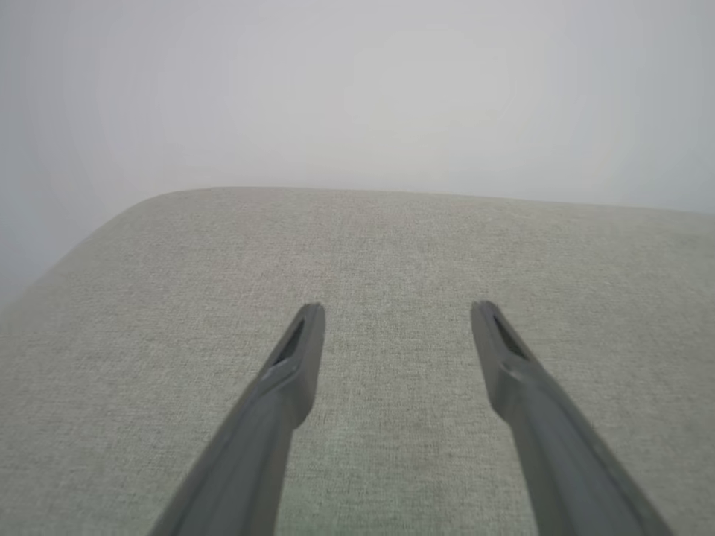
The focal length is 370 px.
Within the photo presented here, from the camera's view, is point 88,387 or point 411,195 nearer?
point 88,387

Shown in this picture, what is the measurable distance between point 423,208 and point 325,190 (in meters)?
0.121

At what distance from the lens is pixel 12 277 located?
0.758 meters

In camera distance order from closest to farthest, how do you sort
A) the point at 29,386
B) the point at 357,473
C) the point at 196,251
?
the point at 357,473 < the point at 29,386 < the point at 196,251

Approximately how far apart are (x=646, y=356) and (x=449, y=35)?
1.389 ft

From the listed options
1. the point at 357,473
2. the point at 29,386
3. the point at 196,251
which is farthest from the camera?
the point at 196,251

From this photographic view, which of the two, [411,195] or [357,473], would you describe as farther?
[411,195]

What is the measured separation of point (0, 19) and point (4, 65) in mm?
62

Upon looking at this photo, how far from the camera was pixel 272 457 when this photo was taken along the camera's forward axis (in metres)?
0.071

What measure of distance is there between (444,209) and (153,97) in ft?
1.477

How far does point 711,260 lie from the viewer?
272mm

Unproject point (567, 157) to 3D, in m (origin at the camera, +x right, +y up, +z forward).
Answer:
(0.315, 0.167, 0.520)

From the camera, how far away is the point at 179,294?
0.902ft

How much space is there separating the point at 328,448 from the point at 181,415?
7.8 cm

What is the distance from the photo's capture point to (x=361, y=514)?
0.510 ft

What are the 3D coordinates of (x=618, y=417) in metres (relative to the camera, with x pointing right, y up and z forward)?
(0.132, -0.076, 0.175)

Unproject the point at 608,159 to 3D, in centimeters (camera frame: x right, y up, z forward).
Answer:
(38.0, 16.5, 51.6)

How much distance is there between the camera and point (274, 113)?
0.535m

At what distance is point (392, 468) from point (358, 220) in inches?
8.86

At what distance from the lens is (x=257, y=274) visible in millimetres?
285

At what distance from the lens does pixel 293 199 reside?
0.407 metres

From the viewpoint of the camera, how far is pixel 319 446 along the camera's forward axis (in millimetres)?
178

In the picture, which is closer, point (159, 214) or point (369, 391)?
point (369, 391)
